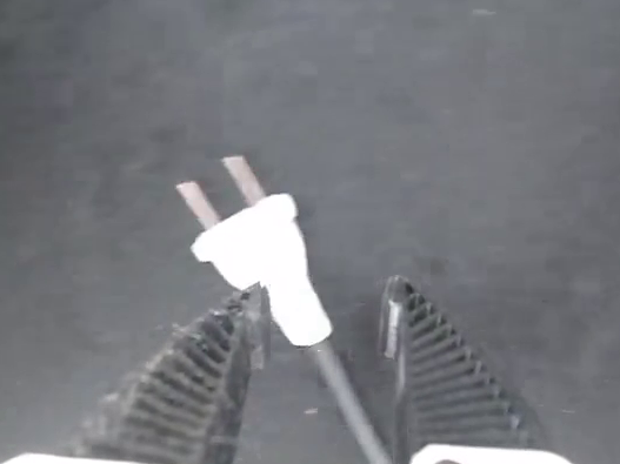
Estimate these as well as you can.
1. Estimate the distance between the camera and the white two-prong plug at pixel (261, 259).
Maybe 13.5 cm.
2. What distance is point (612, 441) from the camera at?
16.3 cm from the camera.
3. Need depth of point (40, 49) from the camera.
Approximately 12.0 cm.
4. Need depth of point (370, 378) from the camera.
Depth: 15.2 cm.
